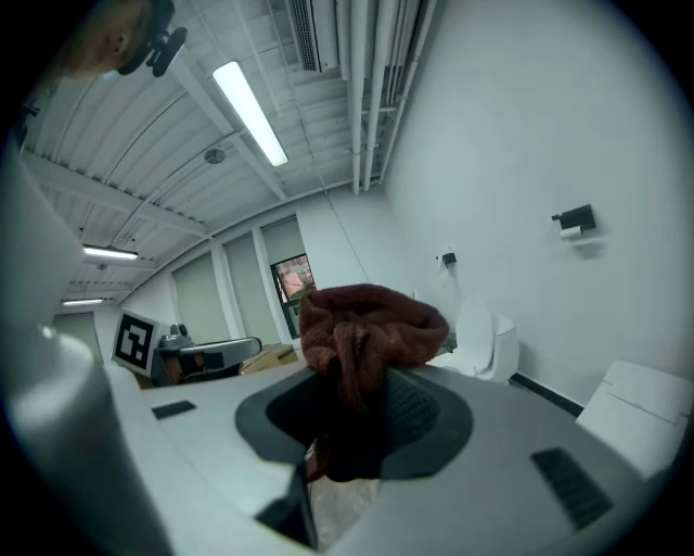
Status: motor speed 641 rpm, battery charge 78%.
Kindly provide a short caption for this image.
A wide-angle view of a gripper at work in a mock bathroom.
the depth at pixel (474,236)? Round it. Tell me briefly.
About 3 feet.
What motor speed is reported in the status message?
641 rpm
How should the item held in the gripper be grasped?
By pinching a fold firmly
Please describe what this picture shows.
A gripper holds a bunched reddish-brown cloth in a white-walled room with toilets, wall-mounted paper holders and ceiling strip lights.
